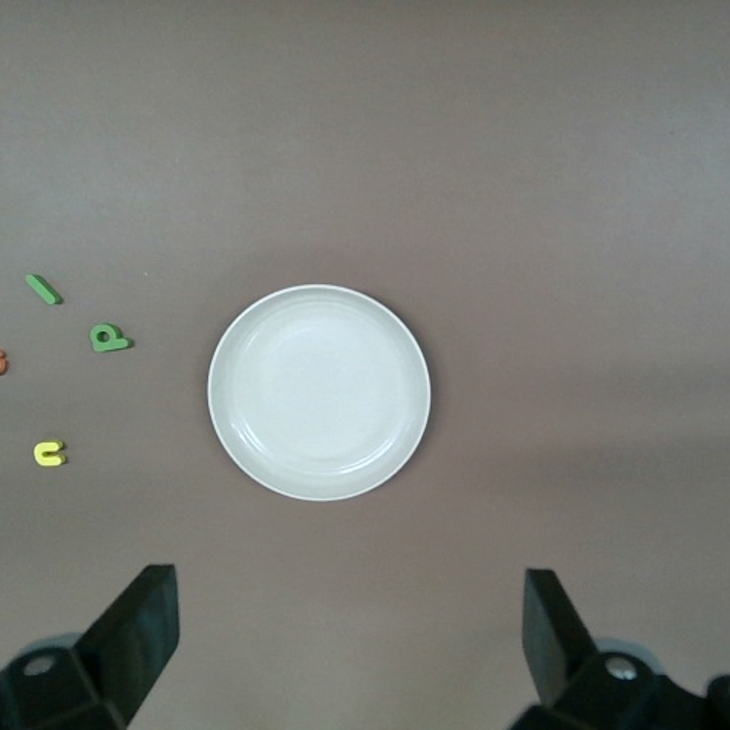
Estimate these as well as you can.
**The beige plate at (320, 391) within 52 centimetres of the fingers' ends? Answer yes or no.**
yes

